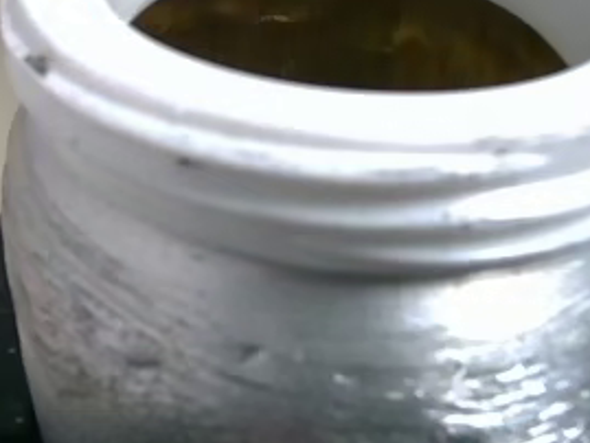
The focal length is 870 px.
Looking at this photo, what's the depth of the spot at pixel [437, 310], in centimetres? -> Around 5 centimetres.
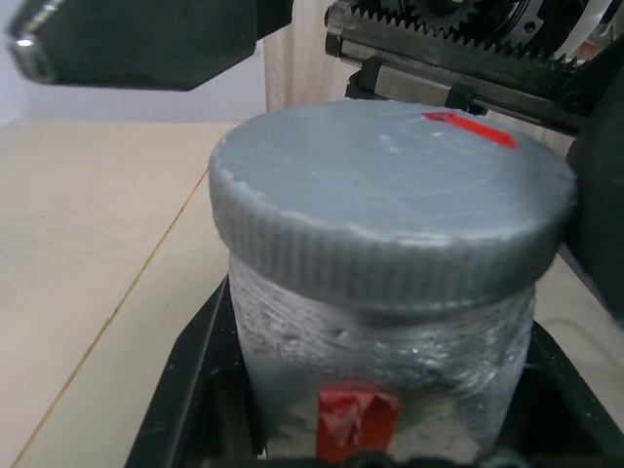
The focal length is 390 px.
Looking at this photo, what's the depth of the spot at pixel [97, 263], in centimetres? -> Around 34 centimetres.
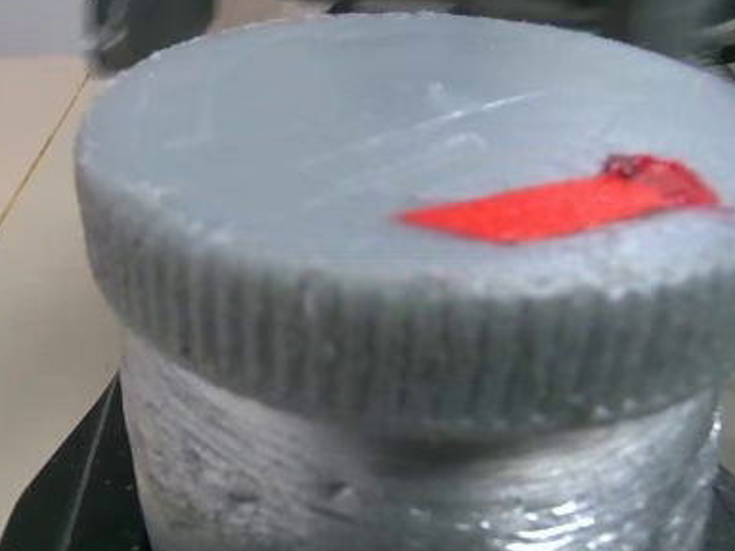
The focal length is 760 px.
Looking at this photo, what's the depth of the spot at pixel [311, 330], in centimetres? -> Around 5 centimetres.
